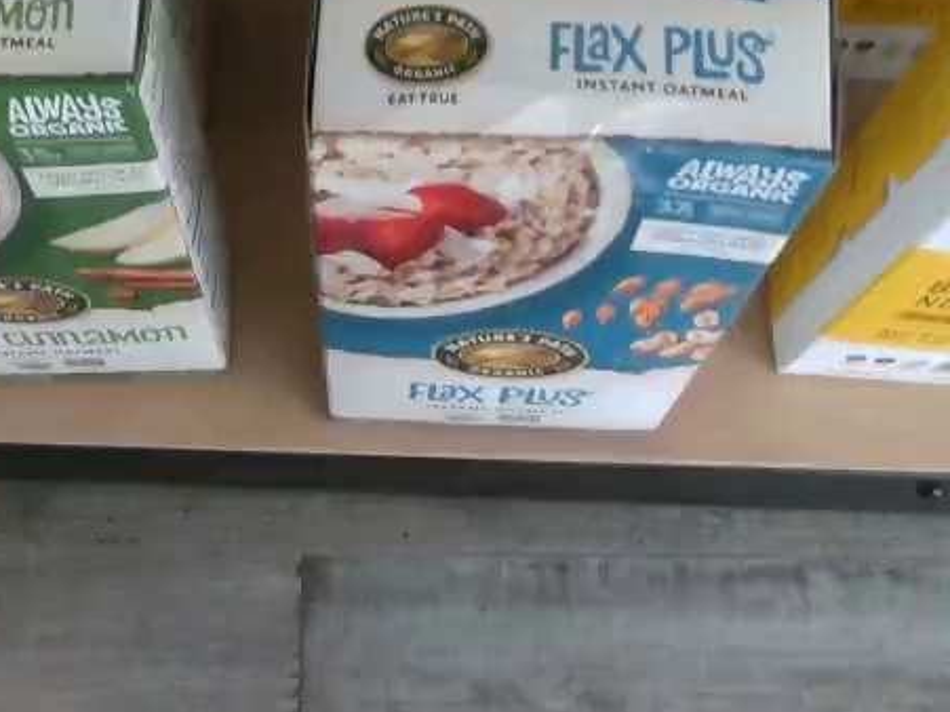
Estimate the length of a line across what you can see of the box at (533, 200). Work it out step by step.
Real size ≈ 12.2 cm
Endpoints: (314, 200), (814, 200)
Size in pixels = 814 − 314 = 500 px
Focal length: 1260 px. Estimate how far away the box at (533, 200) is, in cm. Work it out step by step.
Distance from the camera = focal length × real size / size in pixels = 1260 × 12.2 / 500 = 30.7 cm
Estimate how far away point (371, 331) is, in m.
0.41
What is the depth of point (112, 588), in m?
0.57
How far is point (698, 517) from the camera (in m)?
0.56
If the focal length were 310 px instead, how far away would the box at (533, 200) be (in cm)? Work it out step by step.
Distance from the camera = focal length × real size / size in pixels = 310 × 12.2 / 500 = 7.6 cm
